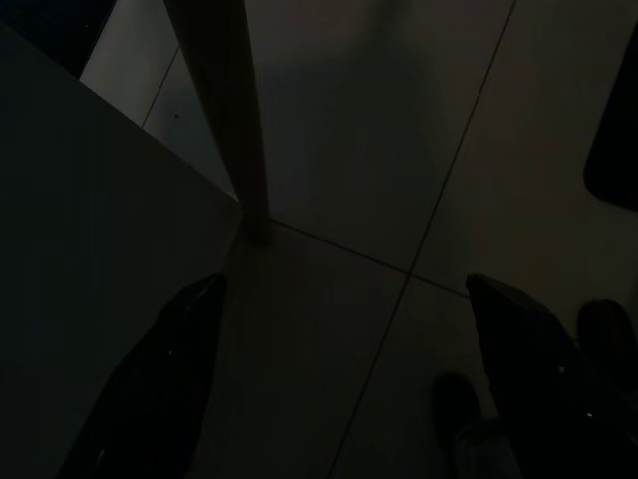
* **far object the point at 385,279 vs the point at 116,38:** point at 116,38
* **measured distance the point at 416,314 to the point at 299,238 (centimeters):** 25.1
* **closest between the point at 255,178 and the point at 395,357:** point at 255,178
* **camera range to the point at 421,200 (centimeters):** 72.1
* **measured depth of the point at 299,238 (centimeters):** 74.4
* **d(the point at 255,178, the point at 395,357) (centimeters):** 39.8
